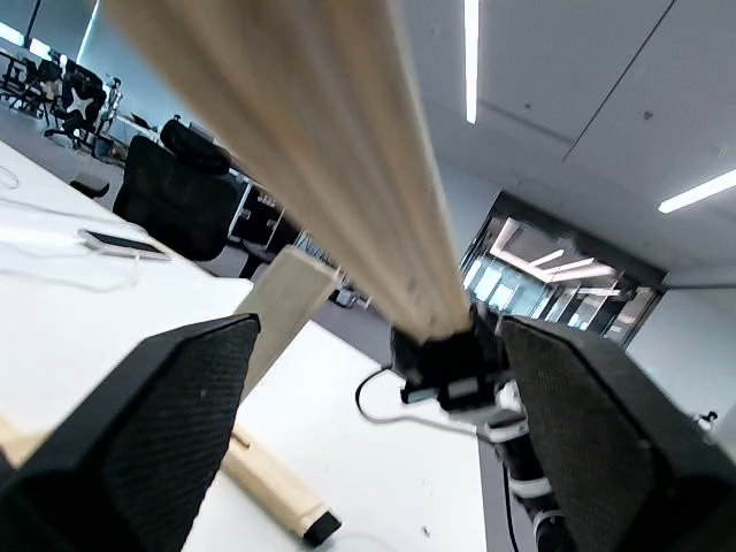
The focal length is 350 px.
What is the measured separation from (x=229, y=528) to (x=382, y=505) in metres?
0.178

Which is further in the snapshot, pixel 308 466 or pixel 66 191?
pixel 66 191

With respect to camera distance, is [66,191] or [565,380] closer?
[565,380]

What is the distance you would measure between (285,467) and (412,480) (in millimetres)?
194

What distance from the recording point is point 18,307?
15.37 inches

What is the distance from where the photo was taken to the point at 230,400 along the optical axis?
0.080 meters

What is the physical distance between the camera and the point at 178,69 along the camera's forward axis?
0.056 m

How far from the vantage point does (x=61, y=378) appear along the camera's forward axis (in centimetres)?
33.3

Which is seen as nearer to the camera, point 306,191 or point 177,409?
point 177,409

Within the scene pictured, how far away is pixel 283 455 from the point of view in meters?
0.389

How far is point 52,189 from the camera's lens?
2.657 feet

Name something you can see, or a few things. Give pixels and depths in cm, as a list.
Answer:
- long leg [335,173]: 8.3 cm

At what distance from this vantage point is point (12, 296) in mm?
404

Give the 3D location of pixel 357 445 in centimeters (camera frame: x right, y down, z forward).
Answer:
(-2.6, 20.0, 47.9)

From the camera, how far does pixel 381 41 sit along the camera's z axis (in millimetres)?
66

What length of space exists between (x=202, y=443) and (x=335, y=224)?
0.061m

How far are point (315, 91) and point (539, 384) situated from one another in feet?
0.243

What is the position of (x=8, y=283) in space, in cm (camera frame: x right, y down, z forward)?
(-45.1, -2.1, 42.2)
